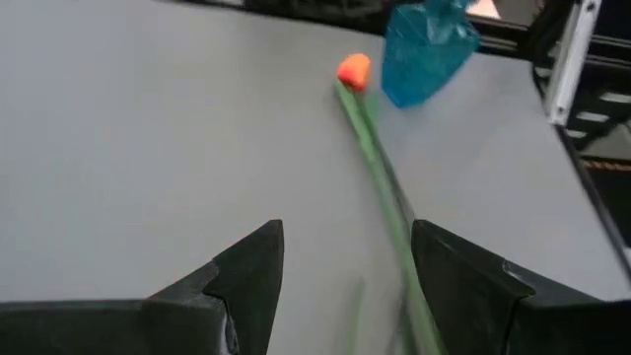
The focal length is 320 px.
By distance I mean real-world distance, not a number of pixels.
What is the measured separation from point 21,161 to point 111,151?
0.07 metres

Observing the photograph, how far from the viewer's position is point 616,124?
534 mm

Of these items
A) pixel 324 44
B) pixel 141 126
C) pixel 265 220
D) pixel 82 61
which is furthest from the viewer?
pixel 324 44

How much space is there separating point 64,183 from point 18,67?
152 millimetres

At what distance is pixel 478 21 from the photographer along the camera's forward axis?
1.511 feet

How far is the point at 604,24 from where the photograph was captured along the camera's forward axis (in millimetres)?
474

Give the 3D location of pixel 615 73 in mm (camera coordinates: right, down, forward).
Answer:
(427, -154, 455)

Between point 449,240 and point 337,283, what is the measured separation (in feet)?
0.58

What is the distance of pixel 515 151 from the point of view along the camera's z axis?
352 mm

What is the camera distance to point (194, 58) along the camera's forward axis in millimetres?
350

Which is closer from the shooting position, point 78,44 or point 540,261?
point 540,261

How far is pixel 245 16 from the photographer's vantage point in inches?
15.72

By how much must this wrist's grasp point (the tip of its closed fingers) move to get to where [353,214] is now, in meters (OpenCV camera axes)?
(0.021, 0.011, 0.173)

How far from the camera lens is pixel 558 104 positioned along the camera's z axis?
392mm

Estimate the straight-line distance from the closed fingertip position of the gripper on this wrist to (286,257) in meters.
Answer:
0.15

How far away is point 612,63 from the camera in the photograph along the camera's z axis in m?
0.45

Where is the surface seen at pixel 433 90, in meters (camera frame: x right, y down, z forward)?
(0.122, -0.096, 0.339)

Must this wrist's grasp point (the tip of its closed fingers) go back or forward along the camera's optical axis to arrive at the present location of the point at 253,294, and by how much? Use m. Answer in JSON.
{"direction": "back", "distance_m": 0.036}

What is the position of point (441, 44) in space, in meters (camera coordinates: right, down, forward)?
(0.114, -0.127, 0.296)

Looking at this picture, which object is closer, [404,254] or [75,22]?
[404,254]

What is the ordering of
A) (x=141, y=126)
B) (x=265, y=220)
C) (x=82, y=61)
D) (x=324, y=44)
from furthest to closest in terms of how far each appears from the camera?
(x=324, y=44) > (x=82, y=61) > (x=141, y=126) > (x=265, y=220)

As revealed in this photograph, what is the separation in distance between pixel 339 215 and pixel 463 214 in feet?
0.40

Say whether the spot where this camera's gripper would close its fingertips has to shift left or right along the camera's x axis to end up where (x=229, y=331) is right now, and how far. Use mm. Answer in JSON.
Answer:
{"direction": "left", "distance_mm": 27}

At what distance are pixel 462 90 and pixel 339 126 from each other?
6.94 inches

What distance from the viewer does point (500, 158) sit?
1.128 ft

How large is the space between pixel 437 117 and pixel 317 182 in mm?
167

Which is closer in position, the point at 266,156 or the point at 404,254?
the point at 404,254
